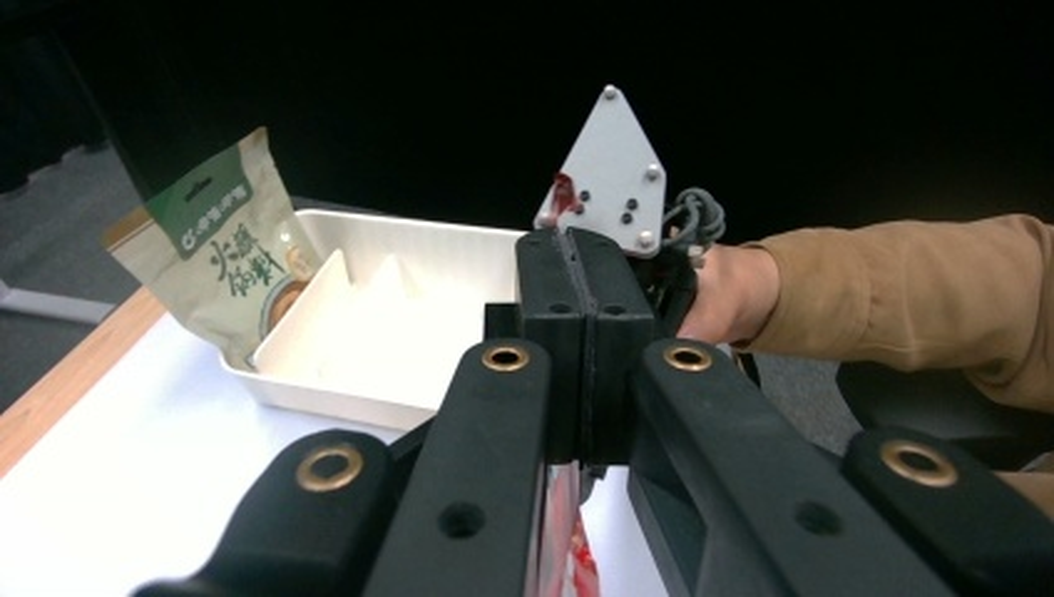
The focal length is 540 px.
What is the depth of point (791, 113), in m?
0.72
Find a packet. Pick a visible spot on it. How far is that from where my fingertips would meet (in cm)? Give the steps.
Where the fingertips would meet: at (550, 275), depth ~ 10.8 cm
Packet: at (210, 242), depth ~ 36.2 cm
Forward = object depth - fingertip depth = 36.2 - 10.8 = 25.4 cm
Right of the fingertips ~ -21.9 cm
Down from the fingertips ~ -3.3 cm
Straight-line distance = sqrt(forward**2 + right**2 + down**2) = sqrt(25.4**2 + (-21.9)**2 + (-3.3)**2) = 33.7 cm
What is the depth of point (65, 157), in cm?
209.8
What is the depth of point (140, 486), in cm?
37.0
